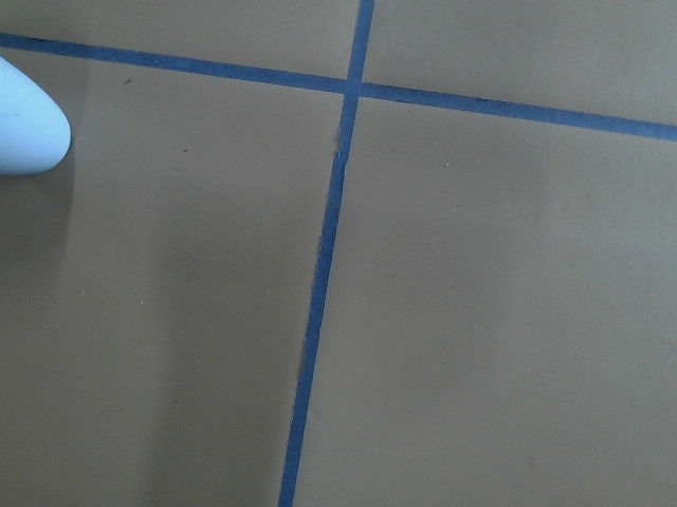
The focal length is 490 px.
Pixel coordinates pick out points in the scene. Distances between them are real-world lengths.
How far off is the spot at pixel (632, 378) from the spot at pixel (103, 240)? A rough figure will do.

Around 381 mm

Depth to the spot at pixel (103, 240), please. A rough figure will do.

Around 350 mm

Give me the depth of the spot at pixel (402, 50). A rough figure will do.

Around 341 mm

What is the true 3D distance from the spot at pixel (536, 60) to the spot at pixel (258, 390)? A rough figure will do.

Around 300 mm

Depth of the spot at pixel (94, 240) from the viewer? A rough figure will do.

Around 351 mm

